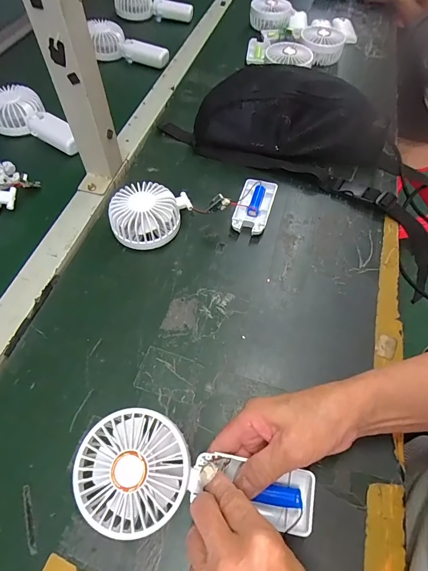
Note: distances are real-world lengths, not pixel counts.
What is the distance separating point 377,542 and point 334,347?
16.5 centimetres

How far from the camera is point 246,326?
14.65 inches

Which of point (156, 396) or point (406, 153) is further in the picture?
point (406, 153)

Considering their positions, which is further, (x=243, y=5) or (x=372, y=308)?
(x=243, y=5)

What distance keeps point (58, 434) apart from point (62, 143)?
1.396 ft

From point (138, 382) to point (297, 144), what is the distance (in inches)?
15.24

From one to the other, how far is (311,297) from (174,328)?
0.529 feet

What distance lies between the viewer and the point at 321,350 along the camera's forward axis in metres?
0.36

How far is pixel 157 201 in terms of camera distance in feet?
1.36

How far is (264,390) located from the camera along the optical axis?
1.100 ft

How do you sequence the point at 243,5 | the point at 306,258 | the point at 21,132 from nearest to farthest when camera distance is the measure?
the point at 306,258 < the point at 21,132 < the point at 243,5

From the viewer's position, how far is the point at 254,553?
7.31 inches

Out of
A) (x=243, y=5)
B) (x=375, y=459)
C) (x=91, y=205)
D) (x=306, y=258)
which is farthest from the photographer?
(x=243, y=5)

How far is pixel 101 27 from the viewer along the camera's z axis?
0.68 m

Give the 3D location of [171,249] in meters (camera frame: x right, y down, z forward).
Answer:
(-0.055, -0.047, 0.436)

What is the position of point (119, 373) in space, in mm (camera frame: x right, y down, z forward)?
(-97, 90, 346)

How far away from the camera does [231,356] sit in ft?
1.16

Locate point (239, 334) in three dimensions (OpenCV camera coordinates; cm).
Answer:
(2.8, 5.3, 36.7)

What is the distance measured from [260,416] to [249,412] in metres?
0.01

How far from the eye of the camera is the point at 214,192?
0.49 metres

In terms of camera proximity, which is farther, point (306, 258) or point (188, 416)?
point (306, 258)

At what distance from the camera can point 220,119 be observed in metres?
0.48

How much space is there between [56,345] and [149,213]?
0.18 metres
